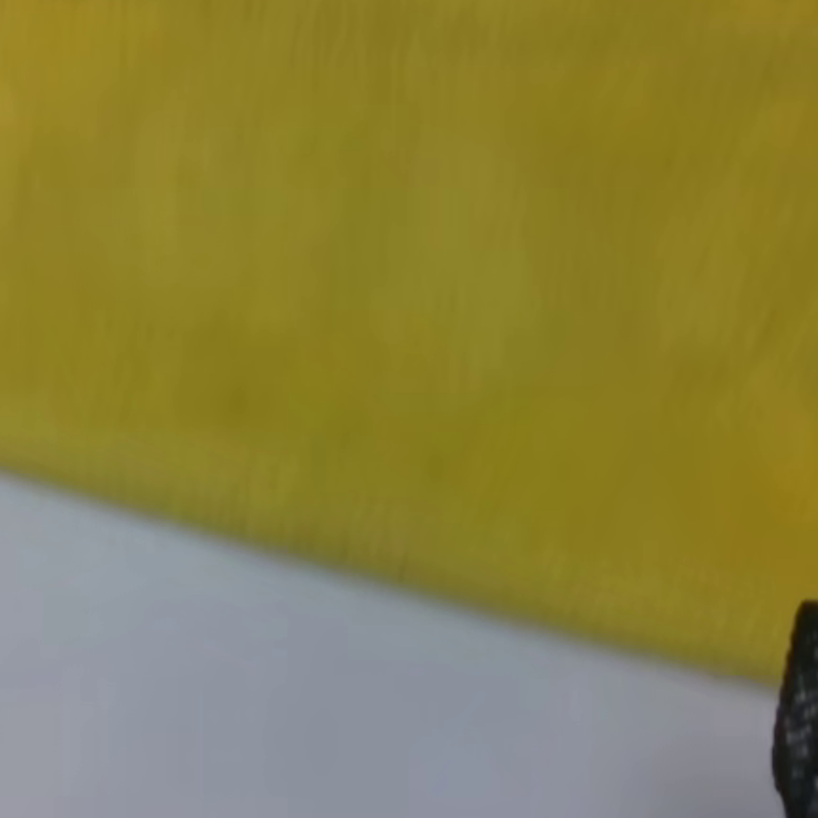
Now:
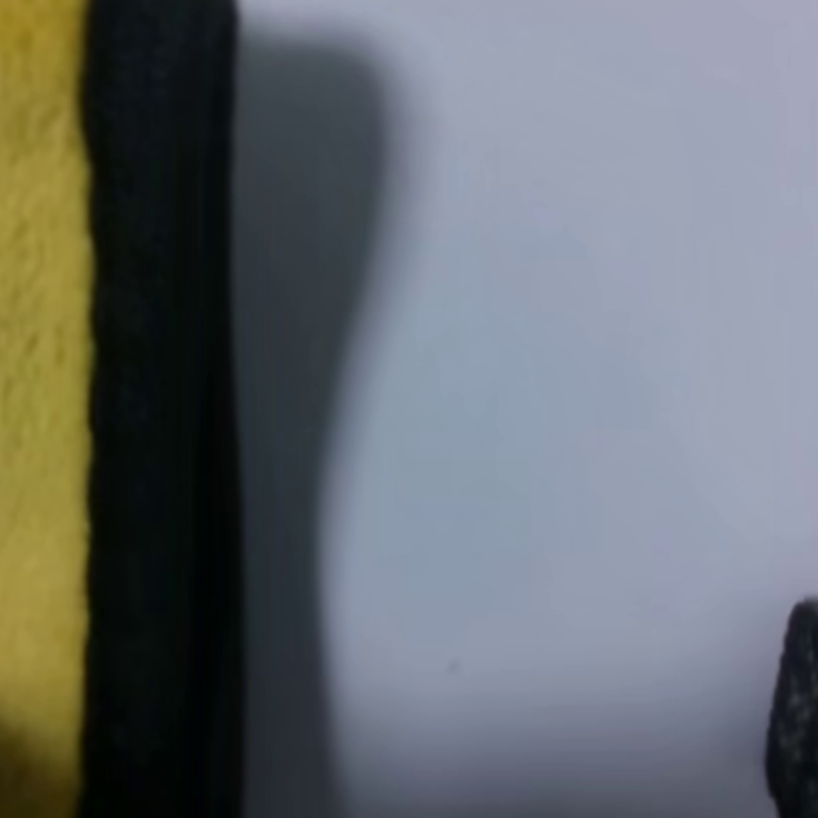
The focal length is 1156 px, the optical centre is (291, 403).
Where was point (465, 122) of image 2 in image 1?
out of view
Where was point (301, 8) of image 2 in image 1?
out of view
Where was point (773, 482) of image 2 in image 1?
out of view
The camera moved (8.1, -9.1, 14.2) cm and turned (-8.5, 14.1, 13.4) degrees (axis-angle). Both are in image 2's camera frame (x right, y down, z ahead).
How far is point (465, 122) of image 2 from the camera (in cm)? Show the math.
In image 1: out of view, so can't triangulate
Estimated depth ~ 11.9 cm
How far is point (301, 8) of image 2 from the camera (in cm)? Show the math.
In image 1: out of view, so can't triangulate
Estimated depth ~ 11.8 cm
